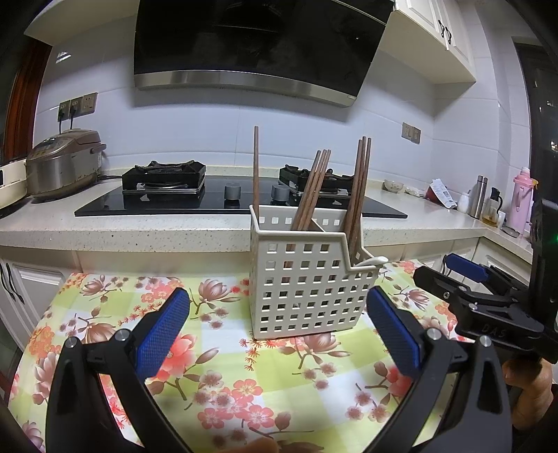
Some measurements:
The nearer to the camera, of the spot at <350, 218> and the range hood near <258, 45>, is the spot at <350, 218>.
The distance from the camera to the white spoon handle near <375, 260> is 8.6 inches.
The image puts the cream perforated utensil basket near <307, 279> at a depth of 8.3 inches.
